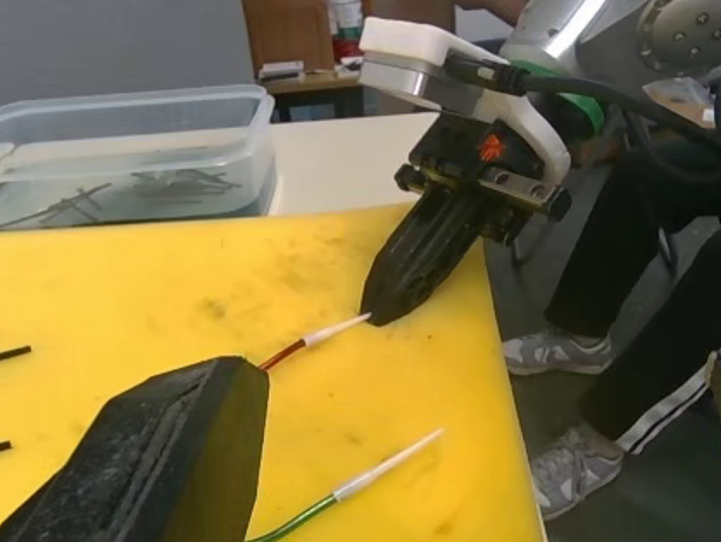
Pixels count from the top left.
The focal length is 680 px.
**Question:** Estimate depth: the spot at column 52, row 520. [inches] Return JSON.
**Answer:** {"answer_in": 2.4}

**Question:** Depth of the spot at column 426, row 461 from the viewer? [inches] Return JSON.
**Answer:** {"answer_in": 9.0}

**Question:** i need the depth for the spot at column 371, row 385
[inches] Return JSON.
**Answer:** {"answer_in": 10.5}

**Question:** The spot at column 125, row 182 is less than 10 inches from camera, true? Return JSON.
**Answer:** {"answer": false}

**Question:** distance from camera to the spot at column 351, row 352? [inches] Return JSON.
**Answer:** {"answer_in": 11.3}

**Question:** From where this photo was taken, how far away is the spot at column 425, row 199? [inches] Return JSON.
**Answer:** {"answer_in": 12.3}

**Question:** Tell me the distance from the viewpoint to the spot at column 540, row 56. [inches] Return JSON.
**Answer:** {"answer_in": 12.5}

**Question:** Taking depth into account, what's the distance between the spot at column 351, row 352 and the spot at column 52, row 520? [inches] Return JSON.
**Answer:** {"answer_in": 9.0}

